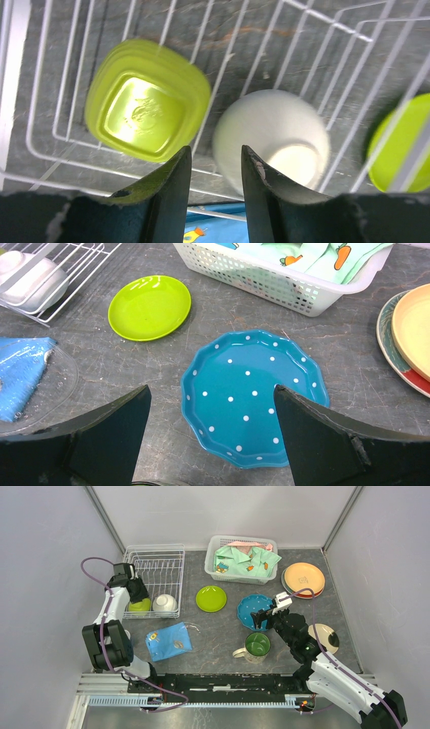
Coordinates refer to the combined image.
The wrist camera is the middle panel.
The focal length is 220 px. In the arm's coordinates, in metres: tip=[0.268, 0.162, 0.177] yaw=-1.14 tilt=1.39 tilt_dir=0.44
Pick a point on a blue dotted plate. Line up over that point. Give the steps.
Blue dotted plate: pixel (248, 369)
Where the gripper would land: (221, 435)
Offset right in the image ≈ 0.041 m
Offset up in the image ≈ 0.094 m
Image right, in the arm's axes = (cos(yaw), sin(yaw)) = (cos(-1.14), sin(-1.14)) = (0.418, -0.909)
Image up, in the arm's axes = (-sin(yaw), cos(yaw)) = (0.909, 0.418)
Move = offset right × image right + offset up × image up = 0.041 × (0.418, -0.909) + 0.094 × (0.909, 0.418) = (0.103, 0.002) m
Goal = tip + move = (0.268, 0.162) + (0.103, 0.002) = (0.371, 0.164) m
Length of the move = √(0.103² + 0.002²) = 0.103 m
Lined up before the move (within 0.02 m)? 0.103 ≥ 0.02, so no
